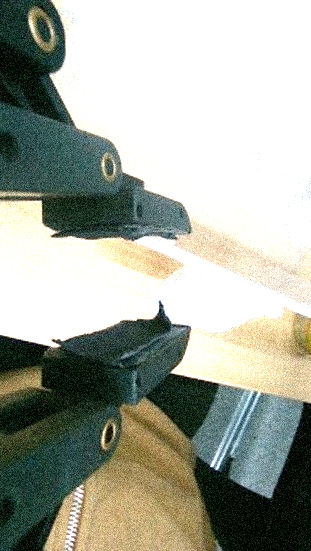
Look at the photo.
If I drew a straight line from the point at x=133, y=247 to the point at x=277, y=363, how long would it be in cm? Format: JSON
{"result_cm": 22.0}
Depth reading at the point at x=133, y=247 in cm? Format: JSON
{"result_cm": 26.2}
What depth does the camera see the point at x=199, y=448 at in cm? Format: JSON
{"result_cm": 131.0}
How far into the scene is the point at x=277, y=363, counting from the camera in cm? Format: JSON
{"result_cm": 37.1}
